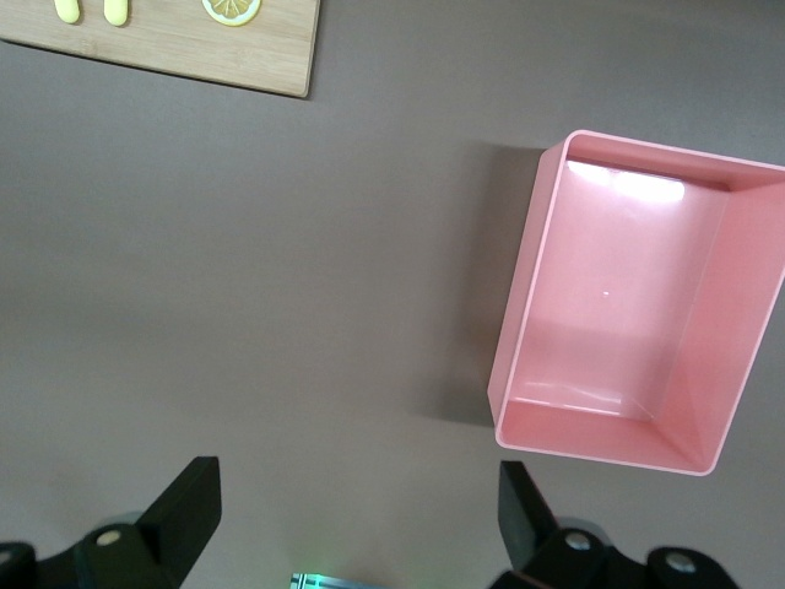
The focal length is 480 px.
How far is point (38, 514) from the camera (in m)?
0.63
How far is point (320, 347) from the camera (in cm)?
57.2
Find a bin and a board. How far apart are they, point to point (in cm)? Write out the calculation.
Bin: pixel (518, 319), depth ≈ 48.2 cm
Board: pixel (184, 49), depth ≈ 48.4 cm
Difference across the image ≈ 44.0 cm
Depth difference = 48.4 - 48.2 = 0.2 cm
Distance = √(difference across the image² + depth difference²) = √(44.0² + 0.2²) = 44.0 cm
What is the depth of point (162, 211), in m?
0.53
